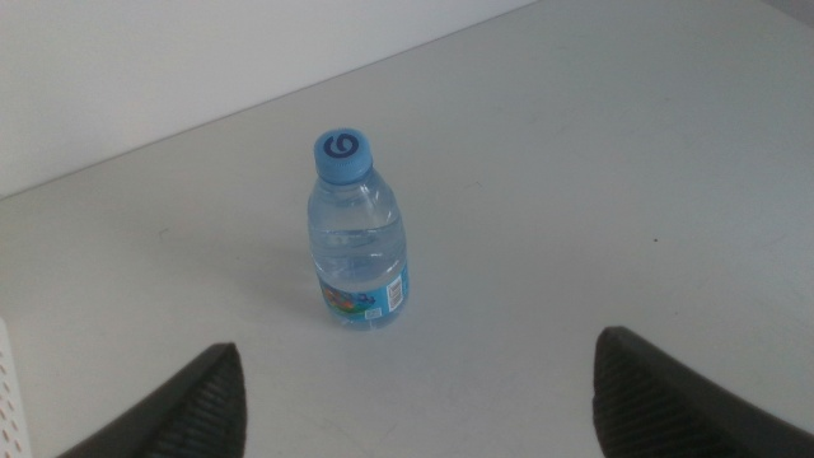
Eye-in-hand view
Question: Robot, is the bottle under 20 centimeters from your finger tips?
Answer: No

